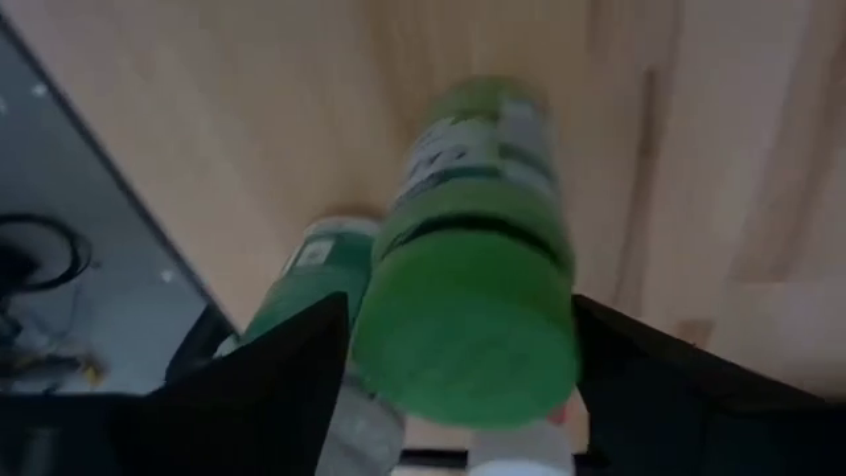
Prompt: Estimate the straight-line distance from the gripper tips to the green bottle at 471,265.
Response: Something like 1.4in.

